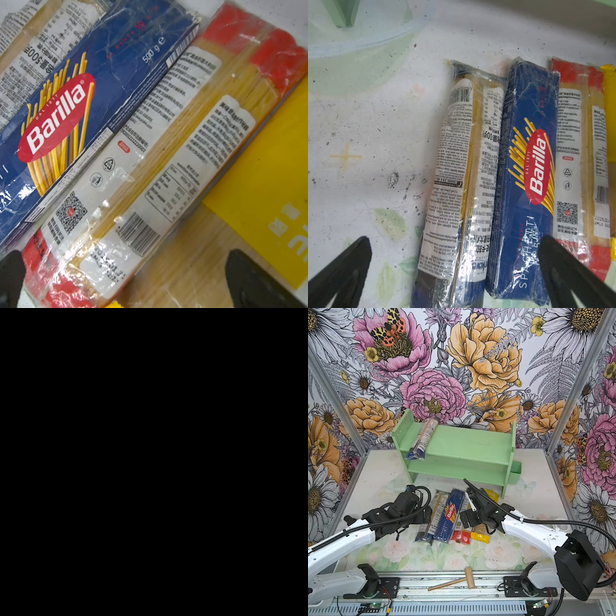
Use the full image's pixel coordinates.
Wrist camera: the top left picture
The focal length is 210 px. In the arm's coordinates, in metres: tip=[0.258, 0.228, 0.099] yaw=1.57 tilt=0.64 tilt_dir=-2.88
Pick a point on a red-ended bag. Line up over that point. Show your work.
Red-ended bag: at (181, 139)
Where the gripper would land: (138, 230)
Error right in the image ≈ 0.033 m
Error up in the image ≈ 0.061 m
Image right, in the arm's axes = (cos(yaw), sin(yaw)) = (cos(1.57), sin(1.57)) = (0.001, 1.000)
Image up, in the arm's axes = (-sin(yaw), cos(yaw)) = (-1.000, 0.001)
Move = error right · image right + error up · image up = 0.033 · (0.001, 1.000) + 0.061 · (-1.000, 0.001) = (-0.061, 0.033) m
Target = tip + move = (0.258, 0.228) + (-0.061, 0.033) = (0.197, 0.261) m
Distance to move = √((-0.061)² + 0.033²) = 0.069 m
Lined up before the move (within 0.02 m)? 0.069 ≥ 0.02, so no
